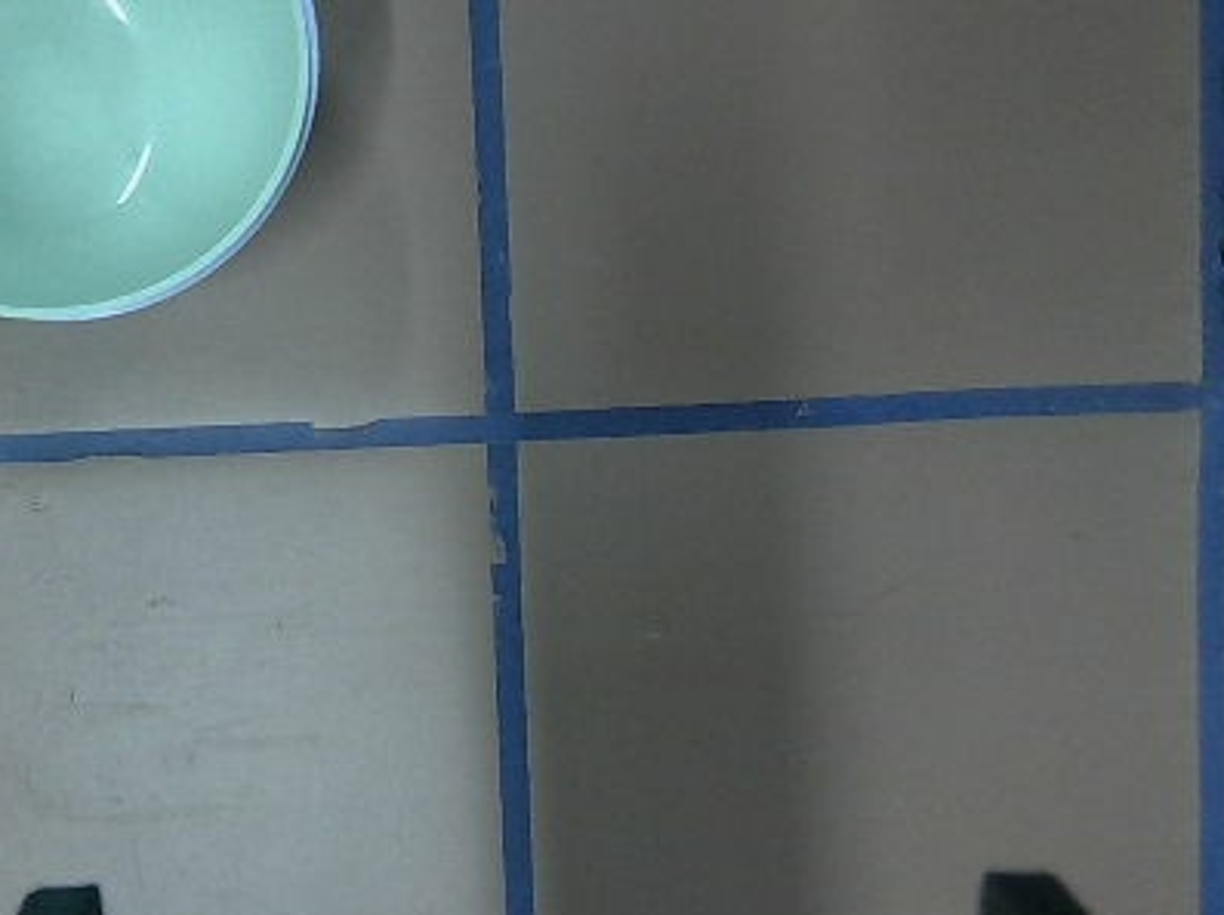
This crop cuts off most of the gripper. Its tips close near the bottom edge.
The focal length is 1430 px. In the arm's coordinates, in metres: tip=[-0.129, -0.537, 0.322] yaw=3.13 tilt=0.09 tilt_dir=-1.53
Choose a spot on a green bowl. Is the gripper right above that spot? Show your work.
Green bowl: at (26, 26)
Going straight down, the gripper lands at: (471, 546)
Error right in the image ≈ -0.142 m
Error up in the image ≈ 0.176 m
Image right, in the arm's axes = (cos(yaw), sin(yaw)) = (cos(3.13), sin(3.13)) = (-1.000, 0.012)
Image up, in the arm's axes = (-sin(yaw), cos(yaw)) = (-0.012, -1.000)
Move = error right × image right + error up × image up = -0.142 × (-1.000, 0.012) + 0.176 × (-0.012, -1.000) = (0.140, -0.178) m
Goal = tip + move = (-0.129, -0.537) + (0.140, -0.178) = (0.011, -0.715) m
Length of the move = √(0.140² + (-0.178)²) = 0.226 m
Lined up (within 0.02 m)? 0.226 ≥ 0.02, so no
